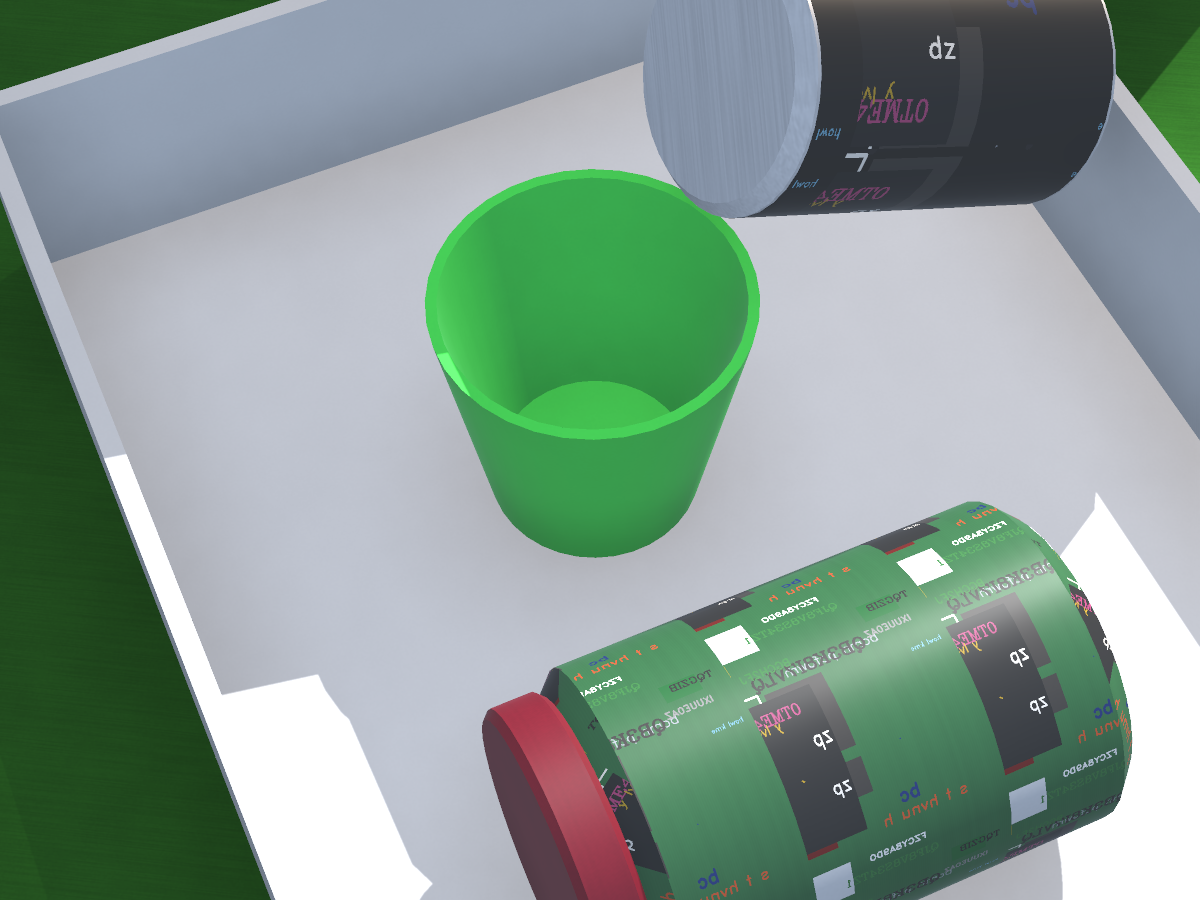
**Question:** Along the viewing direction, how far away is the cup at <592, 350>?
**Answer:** Around 0.649 metres

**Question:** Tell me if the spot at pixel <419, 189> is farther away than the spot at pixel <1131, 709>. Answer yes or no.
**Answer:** Yes

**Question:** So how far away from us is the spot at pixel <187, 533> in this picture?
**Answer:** Around 0.636 metres

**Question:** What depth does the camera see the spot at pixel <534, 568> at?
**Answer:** Around 0.629 metres

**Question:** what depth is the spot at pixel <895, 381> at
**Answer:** Around 0.663 metres

